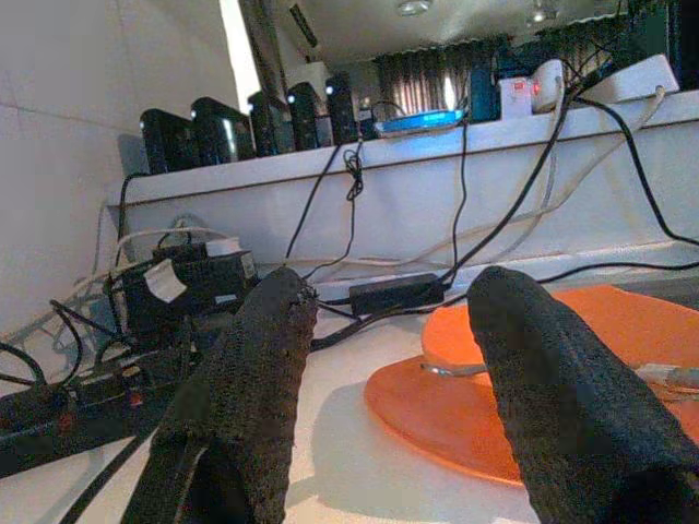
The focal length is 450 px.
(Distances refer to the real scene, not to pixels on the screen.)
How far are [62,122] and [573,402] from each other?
2.418ft

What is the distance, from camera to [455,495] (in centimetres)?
24.6

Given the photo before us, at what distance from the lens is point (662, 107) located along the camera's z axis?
1.864ft

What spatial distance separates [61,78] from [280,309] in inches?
28.60

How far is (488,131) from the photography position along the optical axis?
1.964 ft

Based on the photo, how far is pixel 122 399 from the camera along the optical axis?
0.376 meters

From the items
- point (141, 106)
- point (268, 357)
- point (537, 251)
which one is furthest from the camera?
point (141, 106)

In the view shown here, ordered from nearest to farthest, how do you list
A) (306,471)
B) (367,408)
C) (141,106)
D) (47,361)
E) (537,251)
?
(306,471) < (367,408) < (47,361) < (537,251) < (141,106)

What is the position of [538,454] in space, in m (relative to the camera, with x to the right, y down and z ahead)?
(0.030, 0.031, 0.073)

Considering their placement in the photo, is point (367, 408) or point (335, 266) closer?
point (367, 408)

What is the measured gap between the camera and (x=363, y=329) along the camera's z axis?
550 millimetres

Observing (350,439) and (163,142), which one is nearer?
(350,439)

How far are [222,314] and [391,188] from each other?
32.3cm

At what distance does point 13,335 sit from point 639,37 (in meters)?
0.989

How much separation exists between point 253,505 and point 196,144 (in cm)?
71.4

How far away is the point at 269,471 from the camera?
0.069 metres

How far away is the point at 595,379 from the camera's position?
0.064 meters

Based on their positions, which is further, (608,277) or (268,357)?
(608,277)

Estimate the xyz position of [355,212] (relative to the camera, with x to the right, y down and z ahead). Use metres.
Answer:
(0.000, -0.076, 0.652)

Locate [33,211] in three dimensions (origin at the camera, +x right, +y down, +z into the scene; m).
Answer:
(-0.401, -0.066, 0.544)

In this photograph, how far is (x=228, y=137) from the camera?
698 millimetres

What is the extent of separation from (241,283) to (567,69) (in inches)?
21.09

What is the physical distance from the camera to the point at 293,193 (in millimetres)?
662
